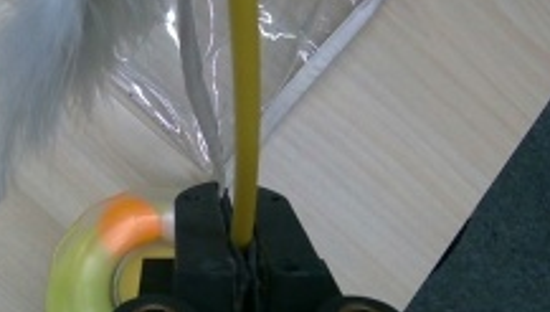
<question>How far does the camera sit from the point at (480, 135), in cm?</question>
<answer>Close to 37 cm.</answer>
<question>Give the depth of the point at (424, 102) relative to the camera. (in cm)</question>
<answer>It's about 36 cm away.</answer>
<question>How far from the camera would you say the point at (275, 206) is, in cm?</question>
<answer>The camera is 11 cm from the point at (275, 206).</answer>
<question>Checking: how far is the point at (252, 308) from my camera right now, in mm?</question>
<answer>Somewhere near 84 mm.</answer>
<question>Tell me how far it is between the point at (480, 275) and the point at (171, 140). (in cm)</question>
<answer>About 91 cm, straight-line.</answer>
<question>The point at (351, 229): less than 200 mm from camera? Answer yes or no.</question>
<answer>no</answer>
